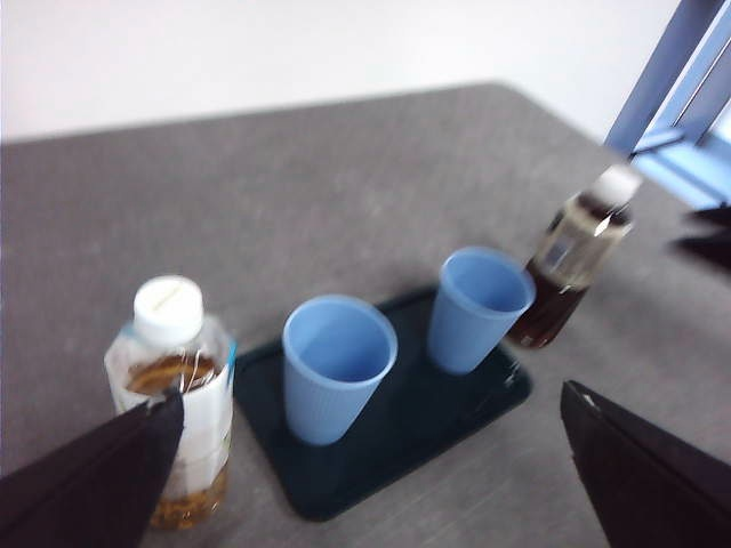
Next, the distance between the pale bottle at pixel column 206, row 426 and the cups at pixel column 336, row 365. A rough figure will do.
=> 18 cm.
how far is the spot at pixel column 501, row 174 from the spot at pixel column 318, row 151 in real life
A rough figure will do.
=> 30 cm.
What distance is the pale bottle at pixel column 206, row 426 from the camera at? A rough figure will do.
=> 28 cm.
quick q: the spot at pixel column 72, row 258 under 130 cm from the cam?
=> Yes.
